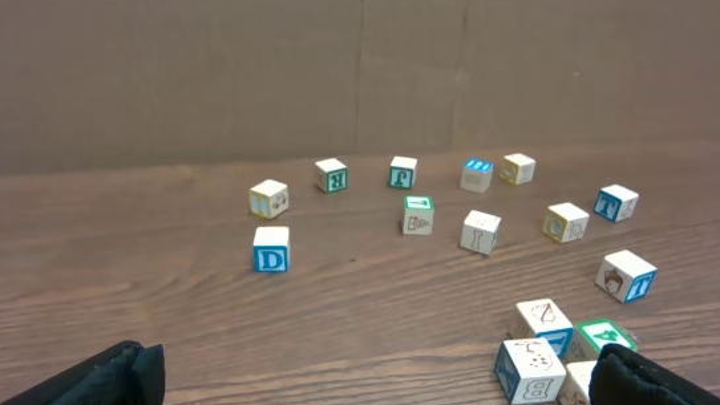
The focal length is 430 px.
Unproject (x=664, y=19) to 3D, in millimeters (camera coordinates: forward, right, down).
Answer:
(639, 451, -271)

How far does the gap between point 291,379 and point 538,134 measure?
0.566 meters

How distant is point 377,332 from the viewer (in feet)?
1.077

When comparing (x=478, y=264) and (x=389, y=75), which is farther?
(x=389, y=75)

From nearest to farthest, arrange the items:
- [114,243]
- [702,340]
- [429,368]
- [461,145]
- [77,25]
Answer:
[429,368] < [702,340] < [114,243] < [77,25] < [461,145]

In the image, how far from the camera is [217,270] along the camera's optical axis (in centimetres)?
39.0

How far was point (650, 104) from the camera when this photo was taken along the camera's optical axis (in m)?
0.701

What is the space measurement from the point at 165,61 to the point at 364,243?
1.116ft

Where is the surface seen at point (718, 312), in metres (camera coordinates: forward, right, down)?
(0.361, 0.306, 0.094)

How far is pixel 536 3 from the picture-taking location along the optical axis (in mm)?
591

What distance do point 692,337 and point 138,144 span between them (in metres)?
0.635

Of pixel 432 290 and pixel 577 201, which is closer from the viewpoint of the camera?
pixel 432 290

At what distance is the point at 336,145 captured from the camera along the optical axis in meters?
0.630

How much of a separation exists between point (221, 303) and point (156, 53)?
346 millimetres

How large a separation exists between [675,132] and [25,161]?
99.2 cm

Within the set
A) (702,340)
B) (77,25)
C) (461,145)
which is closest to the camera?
(702,340)

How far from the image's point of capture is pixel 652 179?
23.50 inches

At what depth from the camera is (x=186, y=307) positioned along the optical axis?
346mm

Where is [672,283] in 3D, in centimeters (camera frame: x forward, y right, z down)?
(39.4, 29.1, 7.5)

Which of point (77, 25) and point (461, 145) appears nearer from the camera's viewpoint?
point (77, 25)

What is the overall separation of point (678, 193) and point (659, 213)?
0.081 meters

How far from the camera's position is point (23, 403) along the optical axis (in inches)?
2.54

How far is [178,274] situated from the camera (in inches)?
15.04
